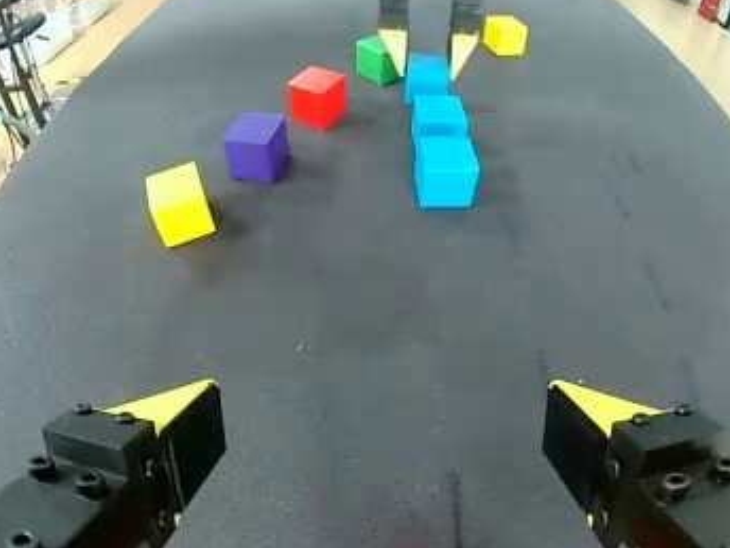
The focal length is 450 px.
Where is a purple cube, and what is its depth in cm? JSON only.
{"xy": [255, 139], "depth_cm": 24.4}
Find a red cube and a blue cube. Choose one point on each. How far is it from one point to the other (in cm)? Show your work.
Red cube: pixel (317, 92), depth: about 28.2 cm
Blue cube: pixel (444, 160), depth: about 24.2 cm
Gap across the image: about 9.4 cm
Depth gap = 28.2 - 24.2 = 4.0 cm
Straight-line distance = sqrt(gap across the image^2 + depth gap^2) = sqrt(9.4^2 + 4.0^2) = 10.2 cm
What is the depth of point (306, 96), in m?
0.288
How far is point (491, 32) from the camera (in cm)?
39.9
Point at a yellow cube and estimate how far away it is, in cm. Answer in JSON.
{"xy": [177, 194], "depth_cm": 21.2}
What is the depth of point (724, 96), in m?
2.175
